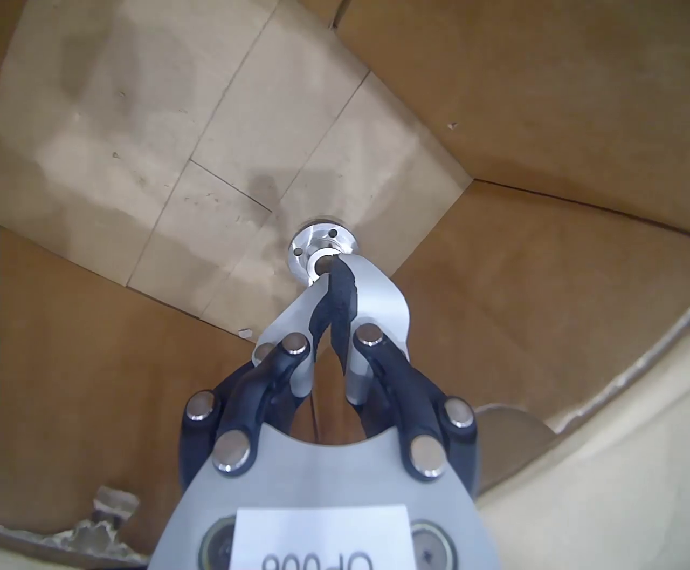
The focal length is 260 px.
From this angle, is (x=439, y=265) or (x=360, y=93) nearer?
(x=360, y=93)

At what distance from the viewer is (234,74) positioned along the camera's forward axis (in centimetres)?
14.6

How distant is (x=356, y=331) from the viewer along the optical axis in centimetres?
8.7

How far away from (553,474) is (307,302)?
121 mm

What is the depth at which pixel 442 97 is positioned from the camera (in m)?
0.126

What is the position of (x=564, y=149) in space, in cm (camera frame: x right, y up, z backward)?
(9.0, 5.0, -9.4)

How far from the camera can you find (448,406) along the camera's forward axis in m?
0.070

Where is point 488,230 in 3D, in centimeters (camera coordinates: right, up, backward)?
(10.1, 3.1, -16.7)

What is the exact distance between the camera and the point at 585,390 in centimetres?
9.2

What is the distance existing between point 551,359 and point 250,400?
12.2cm

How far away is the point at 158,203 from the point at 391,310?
172 mm

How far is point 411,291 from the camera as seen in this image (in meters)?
0.202

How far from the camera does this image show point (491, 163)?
0.506 feet

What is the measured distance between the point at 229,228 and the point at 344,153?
98 mm

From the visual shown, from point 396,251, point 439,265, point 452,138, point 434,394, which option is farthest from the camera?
point 396,251

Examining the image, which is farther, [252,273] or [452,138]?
[252,273]

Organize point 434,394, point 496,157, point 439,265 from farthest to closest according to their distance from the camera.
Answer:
point 439,265, point 496,157, point 434,394

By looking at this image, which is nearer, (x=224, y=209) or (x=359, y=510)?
(x=359, y=510)

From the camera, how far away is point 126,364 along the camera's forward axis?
0.520 feet

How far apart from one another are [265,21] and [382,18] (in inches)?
3.14

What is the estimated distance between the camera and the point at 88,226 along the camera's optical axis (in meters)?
0.170

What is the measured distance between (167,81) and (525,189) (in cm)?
22.3

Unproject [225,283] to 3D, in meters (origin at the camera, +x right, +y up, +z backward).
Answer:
(-0.089, -0.005, -0.208)
